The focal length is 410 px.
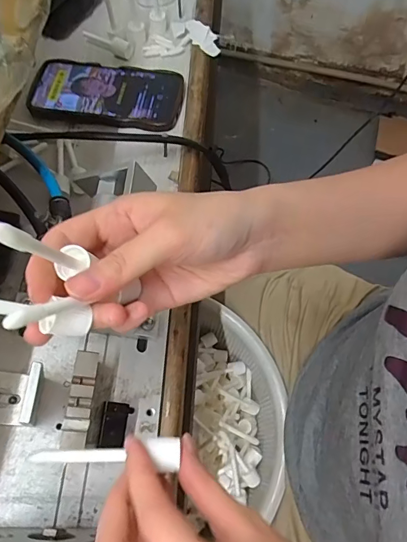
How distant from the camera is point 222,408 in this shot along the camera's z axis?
540 millimetres

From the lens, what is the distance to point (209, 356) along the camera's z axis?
0.577 metres

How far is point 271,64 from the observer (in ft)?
5.015

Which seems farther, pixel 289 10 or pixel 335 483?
pixel 289 10

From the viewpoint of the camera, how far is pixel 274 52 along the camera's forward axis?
4.874ft

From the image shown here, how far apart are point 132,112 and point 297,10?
1.131m

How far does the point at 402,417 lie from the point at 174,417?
0.172 m

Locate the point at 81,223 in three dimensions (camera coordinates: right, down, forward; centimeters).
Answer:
(-6.6, -2.6, 22.6)

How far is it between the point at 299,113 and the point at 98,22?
1.126m

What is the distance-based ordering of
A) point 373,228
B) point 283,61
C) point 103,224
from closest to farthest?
point 103,224, point 373,228, point 283,61

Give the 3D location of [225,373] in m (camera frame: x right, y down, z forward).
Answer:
(0.031, 0.142, 0.565)

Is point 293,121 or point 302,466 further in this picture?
point 293,121

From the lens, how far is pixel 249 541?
0.609ft

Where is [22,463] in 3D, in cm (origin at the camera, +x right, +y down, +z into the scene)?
(-12.5, 13.3, 28.1)

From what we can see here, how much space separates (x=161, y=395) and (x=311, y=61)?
4.710ft

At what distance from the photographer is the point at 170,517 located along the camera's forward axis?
0.183 metres

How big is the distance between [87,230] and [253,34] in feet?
4.838

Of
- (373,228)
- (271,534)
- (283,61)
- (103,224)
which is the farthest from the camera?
(283,61)

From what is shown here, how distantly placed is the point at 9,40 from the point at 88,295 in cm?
21.2

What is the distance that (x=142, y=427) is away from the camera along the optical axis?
0.314 metres

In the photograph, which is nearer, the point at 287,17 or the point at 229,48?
the point at 287,17

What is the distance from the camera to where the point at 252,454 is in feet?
1.678

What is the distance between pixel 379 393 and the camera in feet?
0.810
